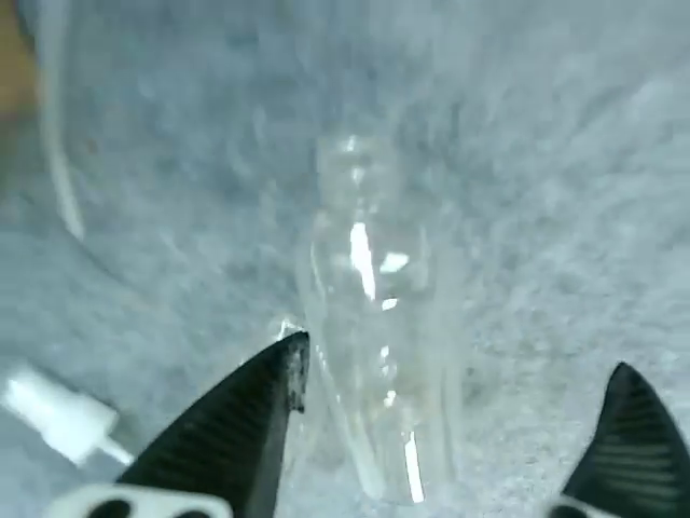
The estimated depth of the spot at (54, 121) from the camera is 14.8 centimetres.
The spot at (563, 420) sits 19.6 centimetres from the camera.
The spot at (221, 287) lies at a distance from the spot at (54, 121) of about 7.3 centimetres.
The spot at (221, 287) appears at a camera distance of 17.6 centimetres.
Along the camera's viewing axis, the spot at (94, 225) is 16.6 centimetres out.
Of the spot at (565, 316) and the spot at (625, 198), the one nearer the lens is the spot at (625, 198).
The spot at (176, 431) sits 8.8 centimetres from the camera.
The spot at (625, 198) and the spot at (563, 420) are 9.7 centimetres apart.
